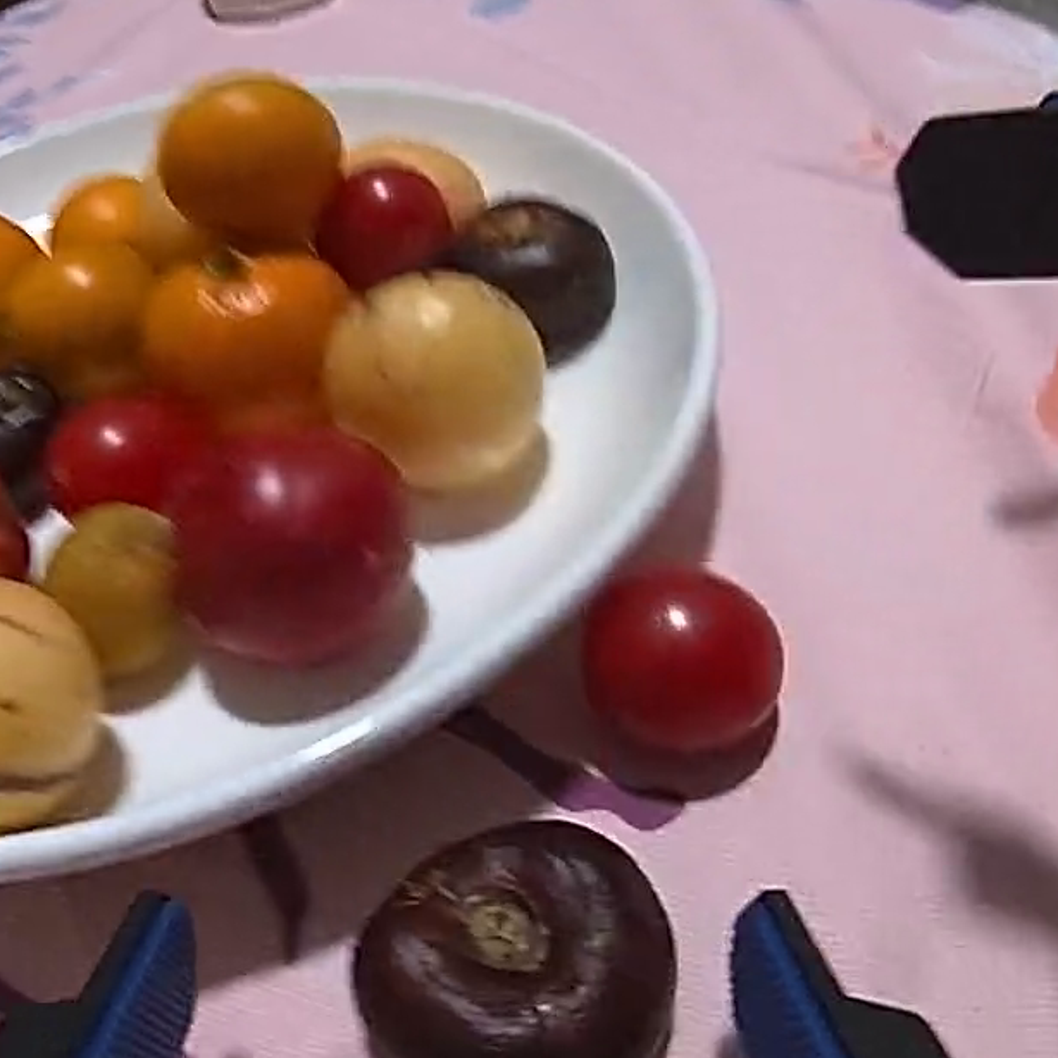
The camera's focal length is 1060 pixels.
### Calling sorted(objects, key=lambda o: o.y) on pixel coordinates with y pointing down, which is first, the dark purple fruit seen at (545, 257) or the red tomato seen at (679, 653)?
the dark purple fruit

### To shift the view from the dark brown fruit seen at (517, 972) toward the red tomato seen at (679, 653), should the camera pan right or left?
right

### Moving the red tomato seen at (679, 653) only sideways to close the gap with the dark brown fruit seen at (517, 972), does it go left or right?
left

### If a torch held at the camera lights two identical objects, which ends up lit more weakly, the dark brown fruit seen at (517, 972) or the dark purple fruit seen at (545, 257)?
the dark purple fruit

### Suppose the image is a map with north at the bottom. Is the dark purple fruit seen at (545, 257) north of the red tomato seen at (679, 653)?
no

